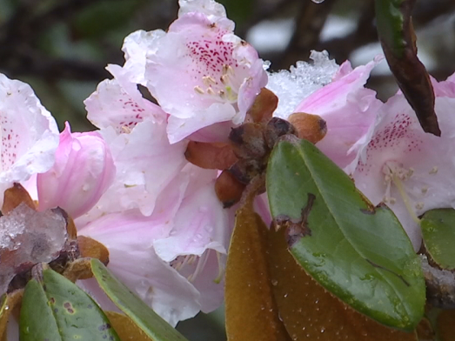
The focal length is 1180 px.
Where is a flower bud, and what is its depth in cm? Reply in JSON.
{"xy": [76, 173], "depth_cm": 37.7}
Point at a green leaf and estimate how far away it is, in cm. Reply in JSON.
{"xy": [344, 236], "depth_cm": 34.4}
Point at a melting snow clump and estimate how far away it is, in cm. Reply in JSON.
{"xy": [13, 255], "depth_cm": 35.9}
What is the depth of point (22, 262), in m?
0.359
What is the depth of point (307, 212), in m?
0.349
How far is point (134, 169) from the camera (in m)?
0.375
